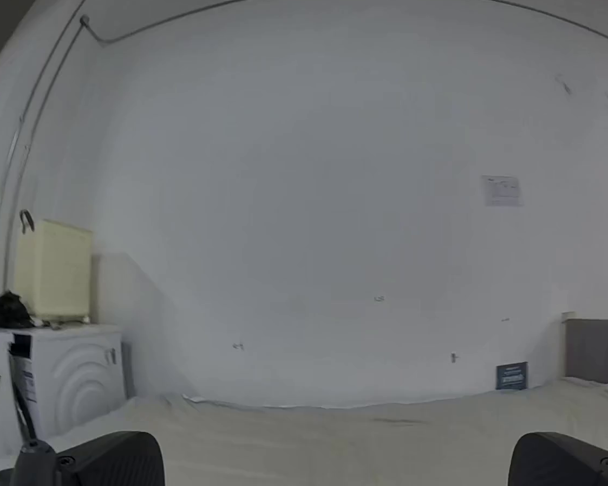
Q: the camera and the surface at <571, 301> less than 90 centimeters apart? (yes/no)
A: no
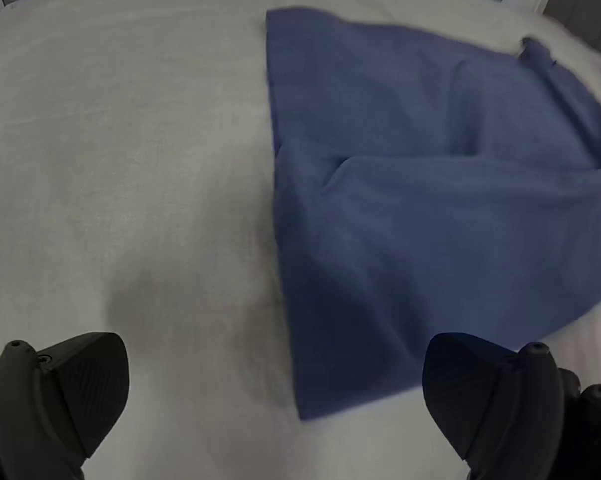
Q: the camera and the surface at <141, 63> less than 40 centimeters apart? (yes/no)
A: yes
